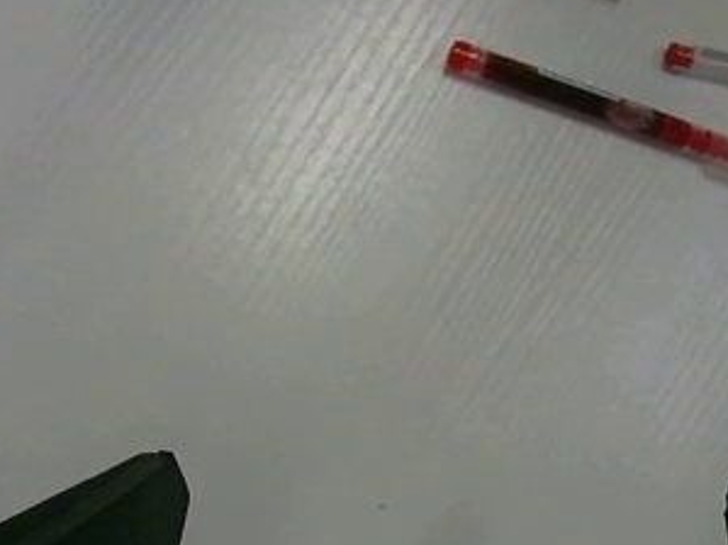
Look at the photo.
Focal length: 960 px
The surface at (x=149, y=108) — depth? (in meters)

0.304 m

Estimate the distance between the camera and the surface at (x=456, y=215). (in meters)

0.313 m

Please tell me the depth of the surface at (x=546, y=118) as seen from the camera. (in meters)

0.319 m

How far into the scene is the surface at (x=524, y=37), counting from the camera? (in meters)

0.320 m

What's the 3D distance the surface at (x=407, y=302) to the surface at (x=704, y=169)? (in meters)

0.115 m

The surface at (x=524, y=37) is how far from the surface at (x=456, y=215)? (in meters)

0.064 m

